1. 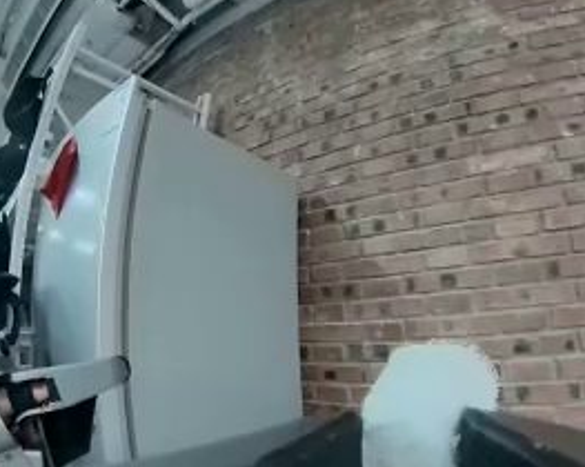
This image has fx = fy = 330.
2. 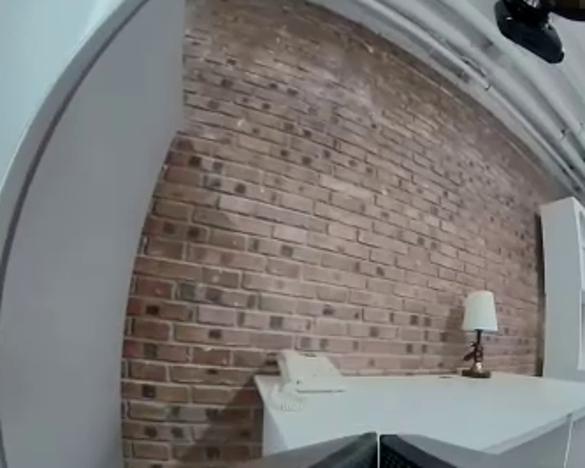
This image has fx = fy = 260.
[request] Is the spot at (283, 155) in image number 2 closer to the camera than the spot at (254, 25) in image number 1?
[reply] yes
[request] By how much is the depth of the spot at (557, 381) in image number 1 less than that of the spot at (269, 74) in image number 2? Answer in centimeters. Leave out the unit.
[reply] 54
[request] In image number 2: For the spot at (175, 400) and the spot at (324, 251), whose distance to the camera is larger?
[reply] spot at (324, 251)
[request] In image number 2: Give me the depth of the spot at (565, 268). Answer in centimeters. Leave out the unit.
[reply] 110
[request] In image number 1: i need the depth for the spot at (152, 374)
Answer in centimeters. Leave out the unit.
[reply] 60
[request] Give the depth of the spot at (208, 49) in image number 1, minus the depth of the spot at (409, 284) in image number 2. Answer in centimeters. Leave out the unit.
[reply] 77
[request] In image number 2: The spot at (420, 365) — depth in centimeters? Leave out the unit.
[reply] 89
